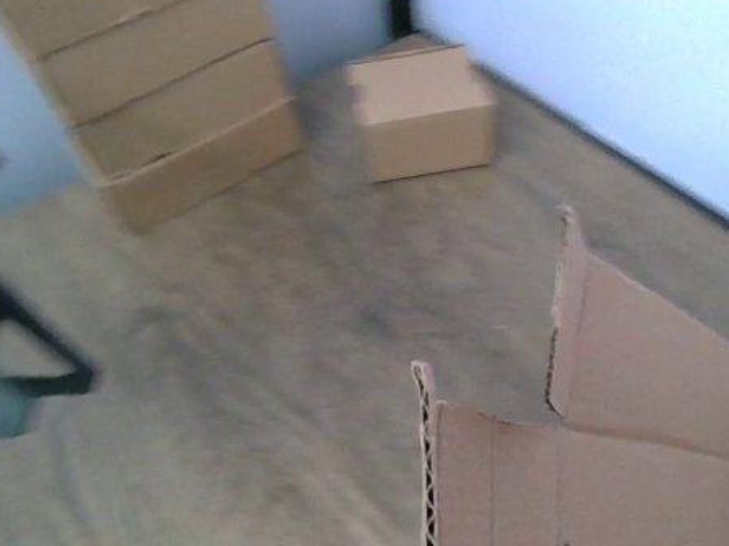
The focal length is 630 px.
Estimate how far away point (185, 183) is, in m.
0.556
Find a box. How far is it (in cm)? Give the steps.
Position in the image: (424, 105)
Endpoints: (358, 122), (494, 100)
Apparent size = √((494 − 358)² + (122 − 100)²) = 138 px
Actual size ≈ 11.7 cm
Distance = focal length × actual size / apparent size = 630 × 11.7 / 138 = 53.4 cm
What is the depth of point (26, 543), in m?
0.395
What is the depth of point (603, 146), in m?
0.596
